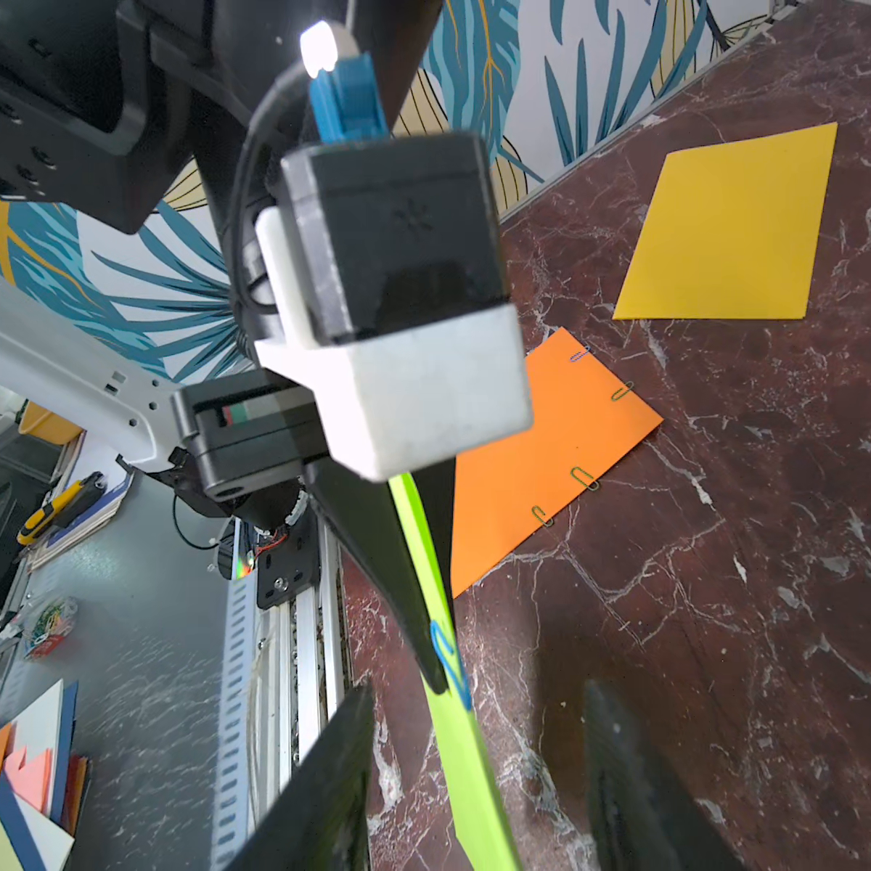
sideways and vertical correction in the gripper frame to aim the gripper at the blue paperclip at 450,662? left by 0.3 inches / down by 1.3 inches
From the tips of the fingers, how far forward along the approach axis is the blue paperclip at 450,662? around 1.5 inches
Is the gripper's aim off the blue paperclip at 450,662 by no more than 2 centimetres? no
